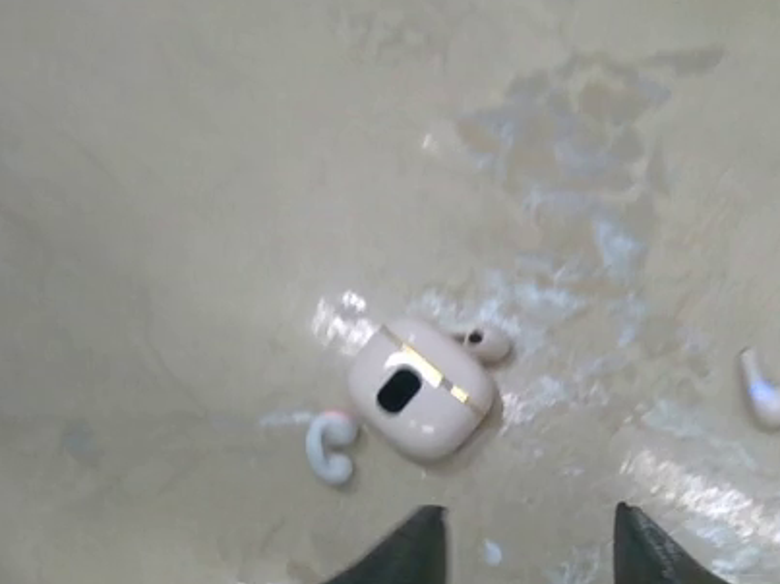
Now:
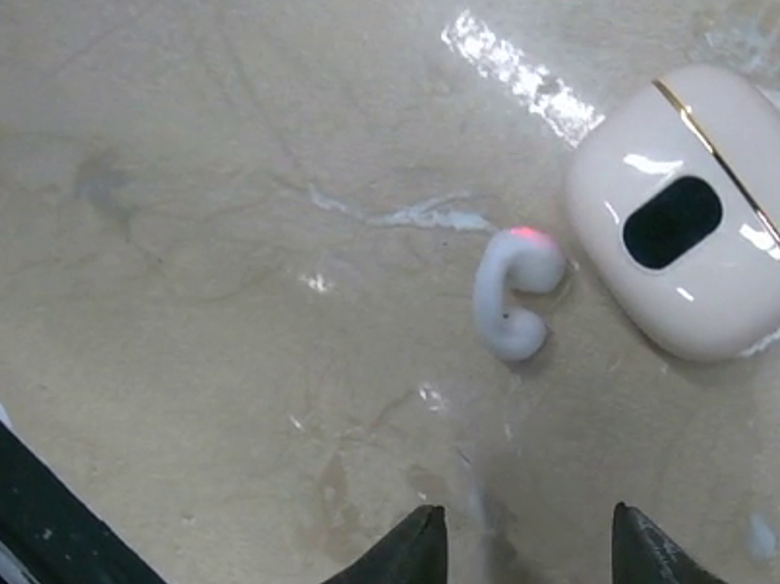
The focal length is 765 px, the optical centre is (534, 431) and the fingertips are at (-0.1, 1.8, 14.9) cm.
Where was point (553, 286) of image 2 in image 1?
[352, 440]
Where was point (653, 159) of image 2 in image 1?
[385, 362]
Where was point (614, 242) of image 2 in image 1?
[373, 406]
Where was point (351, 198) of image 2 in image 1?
[233, 418]
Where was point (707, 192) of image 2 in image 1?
[414, 372]
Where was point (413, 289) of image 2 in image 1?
[275, 460]
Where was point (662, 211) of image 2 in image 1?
[395, 386]
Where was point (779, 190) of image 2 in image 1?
[449, 367]
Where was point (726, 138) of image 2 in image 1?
[419, 347]
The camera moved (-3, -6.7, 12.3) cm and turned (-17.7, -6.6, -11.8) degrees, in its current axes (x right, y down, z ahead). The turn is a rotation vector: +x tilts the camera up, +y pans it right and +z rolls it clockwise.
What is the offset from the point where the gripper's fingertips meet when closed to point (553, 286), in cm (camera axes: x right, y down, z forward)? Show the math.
Same point in image 1: (352, 440)
Lens distortion: small
With the camera's turn undone = (352, 440) rotated by (17.7, 6.6, 11.8) degrees = (463, 170)
Parallax in y = 170 - 286 = -116 px
Pixels from centre = 170 - 431 = -261 px
Depth = (focal length × move down - pixels from centre × move ahead) / parallax = (765 × (-6.7) - (-261) × 12.3) / (-116) = (-5125.5 - (-3210.3)) / (-116) = -1915.2 / (-116) = 16.5 cm
Right of the camera = (x - centre x) × depth / focal length = (553 - 534) × 16.5 / 765 = 0.4 cm
Down from the camera = (y - centre y) × depth / focal length = (286 - 431) × 16.5 / 765 = -3.1 cm
Offset = (right, down, depth) - fingertips = (0.4, -3.1, 16.5) - (-0.1, 1.8, 14.9) = (0.5, -4.9, 1.6) cm
Is that point where the fingertips would close? no
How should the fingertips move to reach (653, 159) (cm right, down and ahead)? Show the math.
Same point in image 1: (385, 362)
Lens distortion: small
With the camera's turn undone = (385, 362) rotated by (17.7, 6.6, 11.8) degrees = (510, 90)
Parallax in x = 510 - 653 = -143 px
Pixels from centre = 510 - 534 = -24 px
Depth = (focal length × move right - pixels from centre × move ahead) / parallax = (765 × (-3) - (-24) × 12.3) / (-143) = (-2295 - (-295.2)) / (-143) = -1999.8 / (-143) = 14.0 cm
Right of the camera = (x - centre x) × depth / focal length = (653 - 534) × 14.0 / 765 = 2.2 cm
Down from the camera = (y - centre y) × depth / focal length = (159 - 431) × 14.0 / 765 = -5.0 cm
Offset = (right, down, depth) - fingertips = (2.2, -5.0, 14.0) - (-0.1, 1.8, 14.9) = (2.3, -6.8, -0.9) cm
Is that point where the fingertips would close? no
